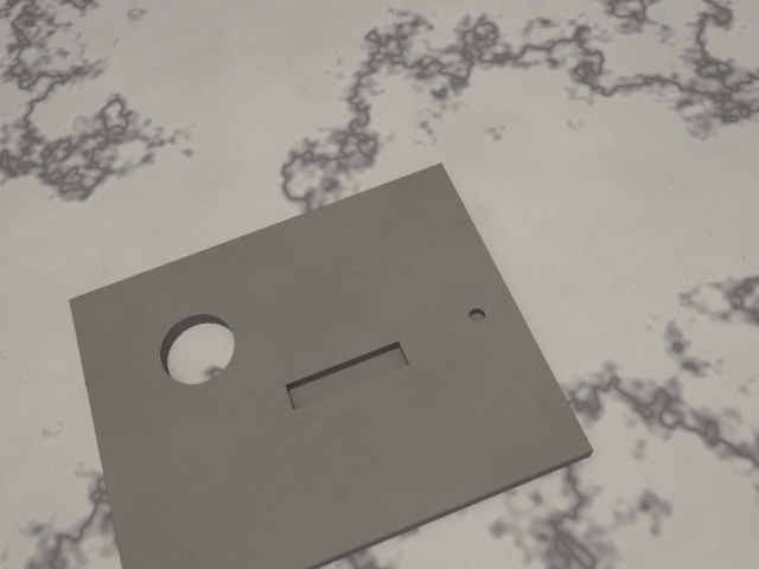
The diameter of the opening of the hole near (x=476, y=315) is 7 millimetres.
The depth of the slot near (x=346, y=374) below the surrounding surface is 7 millimetres.
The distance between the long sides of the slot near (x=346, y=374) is 11 millimetres.
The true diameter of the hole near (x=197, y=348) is 32 millimetres.
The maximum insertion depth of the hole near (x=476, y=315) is 5 millimetres.
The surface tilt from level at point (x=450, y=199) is 0 deg.
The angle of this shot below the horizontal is 62 deg.
